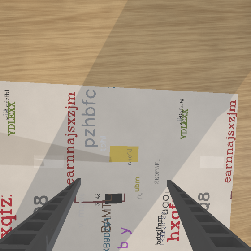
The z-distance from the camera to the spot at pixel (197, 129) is 20.8 cm.
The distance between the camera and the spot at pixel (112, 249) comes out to 20.3 cm.
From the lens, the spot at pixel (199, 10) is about 20.1 cm away.
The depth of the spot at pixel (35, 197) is 19.0 cm.
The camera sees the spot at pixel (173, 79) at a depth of 20.1 cm.
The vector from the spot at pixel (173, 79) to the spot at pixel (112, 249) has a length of 22.2 cm.
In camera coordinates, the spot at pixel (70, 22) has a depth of 18.5 cm.
